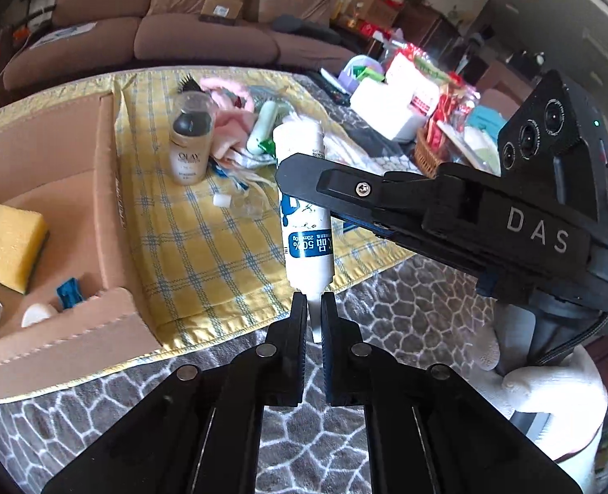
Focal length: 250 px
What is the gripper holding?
A white tube with a blue label
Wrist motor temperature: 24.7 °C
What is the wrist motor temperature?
24.7 °C
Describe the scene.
Black gripper jaws are at the bottom of the view, above a surface with a grey stone-patterned covering and a yellow plaid cloth. A cardboard box with a sponge in it is on the left, and toiletries and other clutter are further back. A gloved hand and another black device marked DAS are on the right, and a brown sofa is in the background.
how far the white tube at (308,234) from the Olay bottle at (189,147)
7.0 inches
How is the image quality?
The scene is evenly lit and mostly clear, with wide-angle distortion and softer detail in the background.
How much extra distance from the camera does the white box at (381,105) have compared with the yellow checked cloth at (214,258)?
11.3 inches
